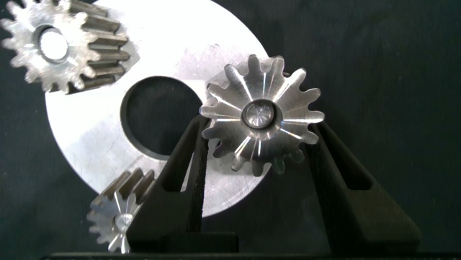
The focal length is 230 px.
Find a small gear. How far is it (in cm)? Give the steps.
Location: (260, 114)
Edges: (231, 153), (299, 68)
Size in the image = √((299 - 231)² + (153 - 68)²) = 109 px
Physical size ≈ 4.3 cm
Distance = focal length · physical size / size in the image = 230 · 4.3 / 109 = 9.1 cm
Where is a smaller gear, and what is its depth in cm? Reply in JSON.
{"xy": [116, 206], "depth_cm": 12.0}
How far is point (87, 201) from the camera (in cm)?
16.1
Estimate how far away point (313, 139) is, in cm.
9.6
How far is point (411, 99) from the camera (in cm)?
13.2
